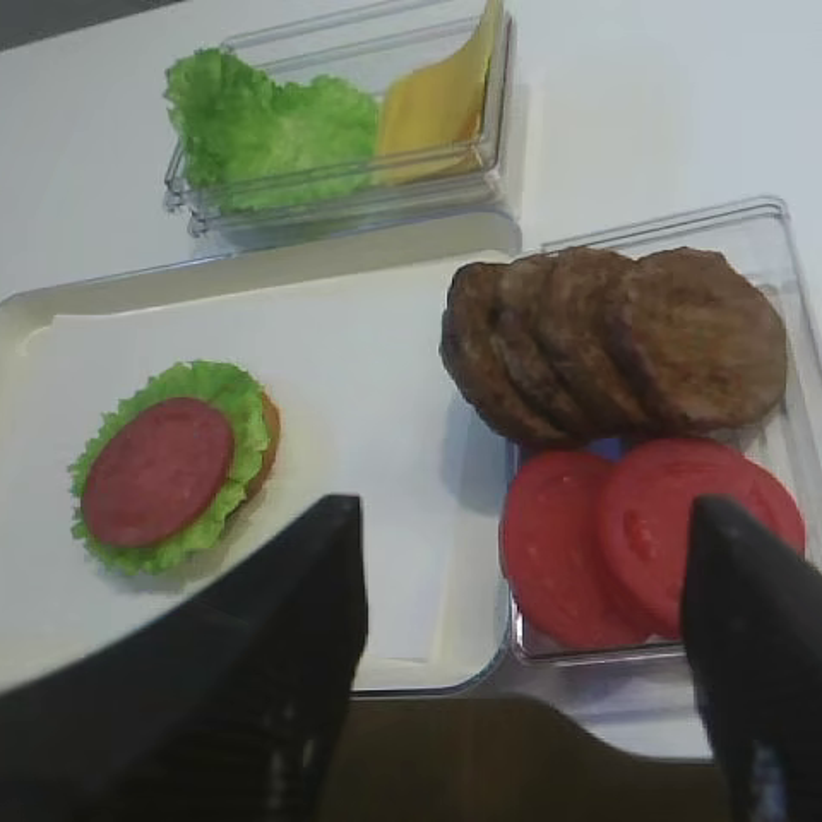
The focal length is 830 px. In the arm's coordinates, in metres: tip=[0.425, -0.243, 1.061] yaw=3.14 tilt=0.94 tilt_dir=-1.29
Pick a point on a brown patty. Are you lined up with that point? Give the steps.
Brown patty: at (696, 341)
Going straight down, the gripper lands at: (742, 742)
Offset right in the picture ≈ 0.005 m, ignoring height (the point only appears left of the landing spot because of the viewpoint)
Offset up in the picture ≈ 0.155 m
Picture right, in the arm's axes = (cos(yaw), sin(yaw)) = (cos(3.14), sin(3.14)) = (-1.000, 0.002)
Picture up, in the arm's axes = (-sin(yaw), cos(yaw)) = (-0.002, -1.000)
Move = offset right × picture right + offset up × picture up = 0.005 × (-1.000, 0.002) + 0.155 × (-0.002, -1.000) = (-0.005, -0.155) m
Target = tip + move = (0.425, -0.243) + (-0.005, -0.155) = (0.420, -0.398) m
Length of the move = √((-0.005)² + (-0.155)²) = 0.155 m
Lined up (within 0.02 m)? 0.155 ≥ 0.02, so no
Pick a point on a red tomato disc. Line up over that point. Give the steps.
Red tomato disc: at (547, 530)
Going straight down, the gripper lands at: (742, 742)
Offset right in the picture ≈ -0.059 m
Offset up in the picture ≈ 0.073 m
Picture right, in the arm's axes = (cos(yaw), sin(yaw)) = (cos(3.14), sin(3.14)) = (-1.000, 0.002)
Picture up, in the arm's axes = (-sin(yaw), cos(yaw)) = (-0.002, -1.000)
Move = offset right × picture right + offset up × picture up = -0.059 × (-1.000, 0.002) + 0.073 × (-0.002, -1.000) = (0.059, -0.073) m
Target = tip + move = (0.425, -0.243) + (0.059, -0.073) = (0.484, -0.316) m
Length of the move = √(0.059² + (-0.073)²) = 0.094 m
Lined up before the move (within 0.02 m)? 0.094 ≥ 0.02, so no
